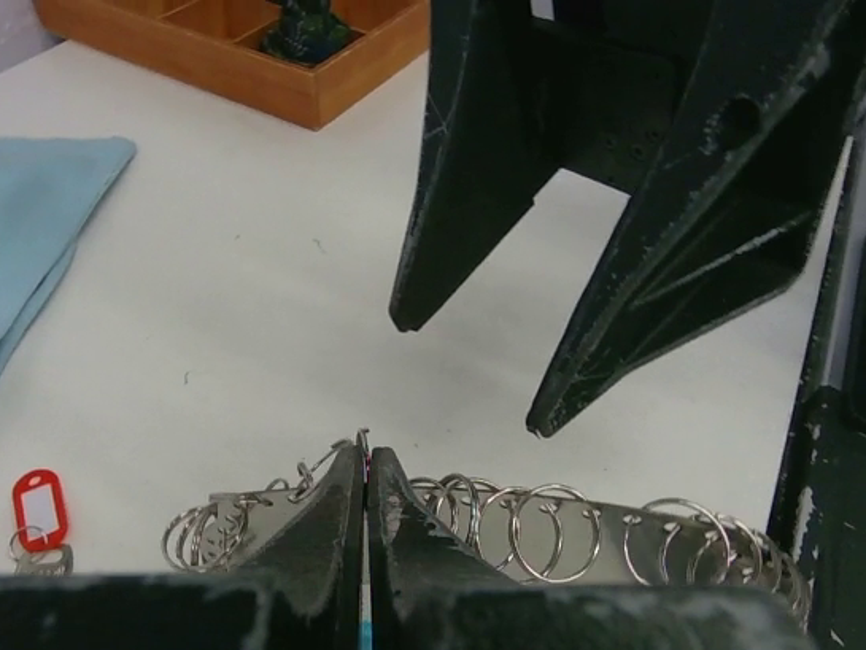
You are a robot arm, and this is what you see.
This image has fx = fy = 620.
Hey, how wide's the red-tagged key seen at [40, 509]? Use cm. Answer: 2.3
